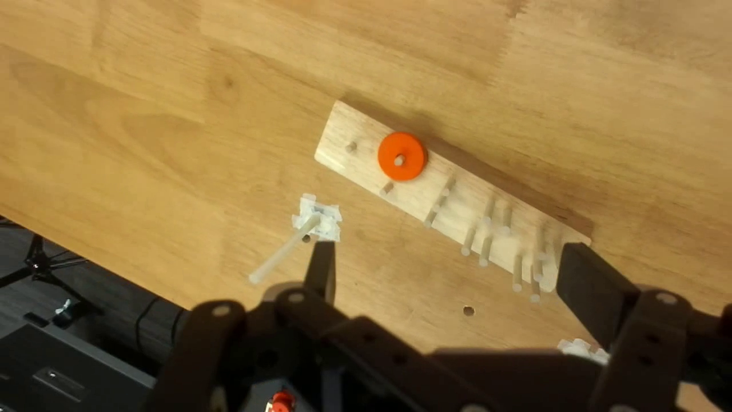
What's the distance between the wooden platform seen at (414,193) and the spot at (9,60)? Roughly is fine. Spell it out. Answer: Eighteen inches.
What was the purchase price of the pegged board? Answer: The photo does not show its price.
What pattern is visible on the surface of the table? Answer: Wood grain.
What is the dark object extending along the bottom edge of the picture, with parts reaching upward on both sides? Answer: A black robotic gripper.
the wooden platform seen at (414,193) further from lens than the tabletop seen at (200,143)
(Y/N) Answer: N.
